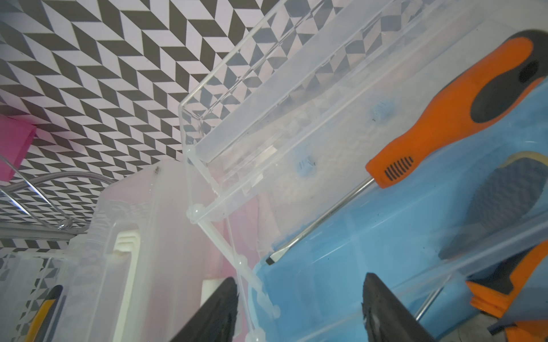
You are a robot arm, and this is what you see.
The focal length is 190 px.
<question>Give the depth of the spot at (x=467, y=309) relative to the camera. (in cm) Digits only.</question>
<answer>14.5</answer>
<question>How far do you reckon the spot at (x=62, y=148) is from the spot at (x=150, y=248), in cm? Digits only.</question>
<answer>33.1</answer>
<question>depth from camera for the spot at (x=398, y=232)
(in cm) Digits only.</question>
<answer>17.8</answer>
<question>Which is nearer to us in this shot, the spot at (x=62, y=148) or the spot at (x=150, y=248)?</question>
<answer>spot at (x=150, y=248)</answer>
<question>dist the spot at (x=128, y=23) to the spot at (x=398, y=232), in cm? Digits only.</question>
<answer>32.6</answer>
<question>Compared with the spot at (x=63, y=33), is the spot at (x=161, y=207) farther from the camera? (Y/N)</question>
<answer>N</answer>
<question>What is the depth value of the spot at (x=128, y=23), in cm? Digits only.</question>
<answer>19.4</answer>
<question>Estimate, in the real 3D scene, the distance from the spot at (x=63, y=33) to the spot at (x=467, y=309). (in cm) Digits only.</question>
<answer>43.2</answer>
